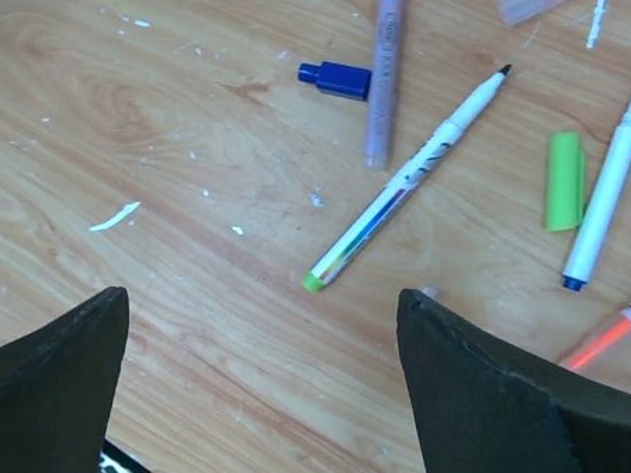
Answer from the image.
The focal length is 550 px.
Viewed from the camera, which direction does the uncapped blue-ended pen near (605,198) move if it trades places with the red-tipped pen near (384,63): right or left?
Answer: left
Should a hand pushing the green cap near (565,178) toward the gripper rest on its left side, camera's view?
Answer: no
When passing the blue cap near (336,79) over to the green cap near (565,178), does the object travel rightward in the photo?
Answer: yes
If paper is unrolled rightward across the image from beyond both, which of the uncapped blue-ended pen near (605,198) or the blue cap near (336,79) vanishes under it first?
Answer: the blue cap
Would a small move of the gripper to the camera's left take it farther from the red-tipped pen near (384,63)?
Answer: yes
